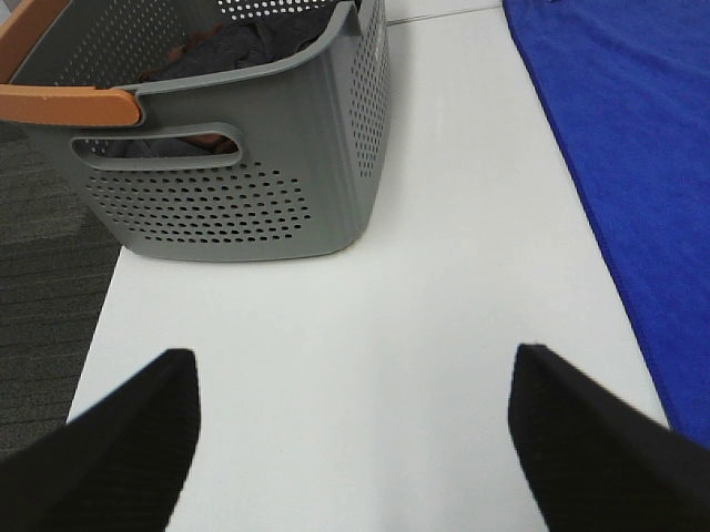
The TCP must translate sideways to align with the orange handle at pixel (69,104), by 6.5 in to the left.
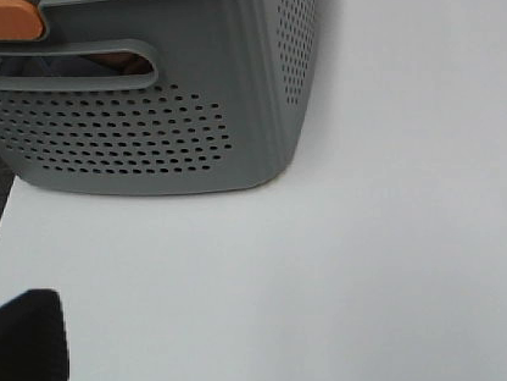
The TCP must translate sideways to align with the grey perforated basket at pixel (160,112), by 3.4 in to the left.
